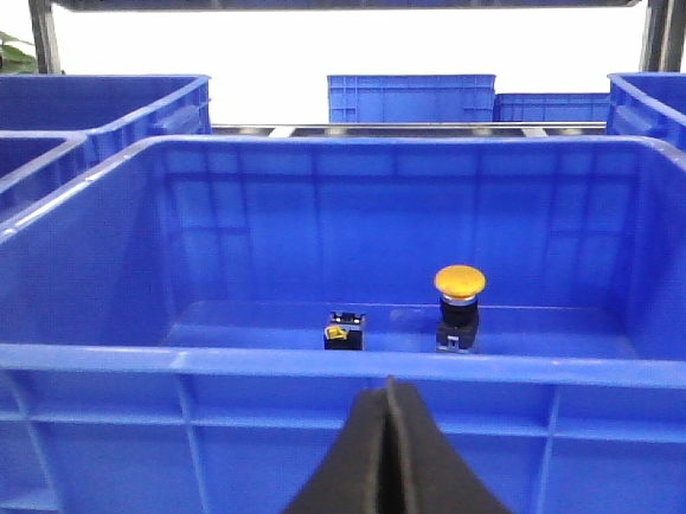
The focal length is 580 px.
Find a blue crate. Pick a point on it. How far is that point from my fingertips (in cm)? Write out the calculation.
Where the fingertips would meet: pixel (390, 430), depth ≈ 11.7 cm
Blue crate: pixel (359, 97), depth ≈ 152.5 cm
Ahead = object depth − fingertip depth = 152.5 − 11.7 = 140.8 cm
Right of the fingertips ≈ -4.4 cm
Down from the fingertips ≈ -48.4 cm
Distance = √(ahead² + right² + down²) = √(140.8² + (-4.4)² + (-48.4)²) = 149.0 cm
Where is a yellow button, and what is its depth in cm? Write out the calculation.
Pixel: (459, 281)
Opposite edges: (435, 282), (486, 282)
Apparent size = 486 − 435 = 51 px
True size ≈ 3.8 cm
Distance = focal length × true size ÷ apparent size = 580 × 3.8 ÷ 51 = 43.2 cm
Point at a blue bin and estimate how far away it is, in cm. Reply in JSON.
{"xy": [143, 109], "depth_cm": 61.4}
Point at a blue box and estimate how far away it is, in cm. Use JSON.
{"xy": [514, 107], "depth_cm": 183.0}
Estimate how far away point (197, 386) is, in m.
0.222
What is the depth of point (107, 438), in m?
0.235
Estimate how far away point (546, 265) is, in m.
0.527
